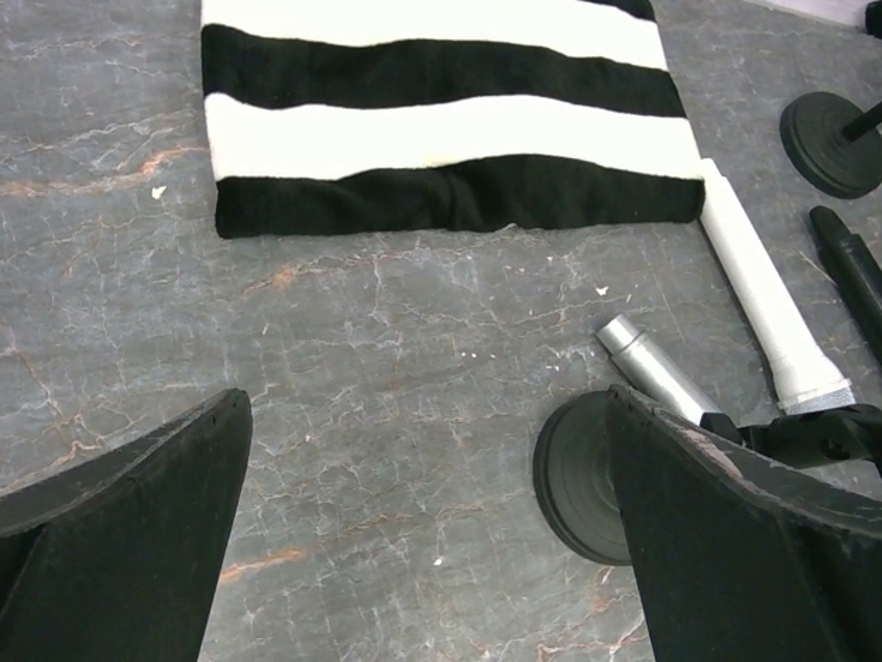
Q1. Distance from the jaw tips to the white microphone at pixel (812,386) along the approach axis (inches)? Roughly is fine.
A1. Approximately 6 inches

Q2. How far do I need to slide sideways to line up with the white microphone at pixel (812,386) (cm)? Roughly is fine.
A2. 27 centimeters right

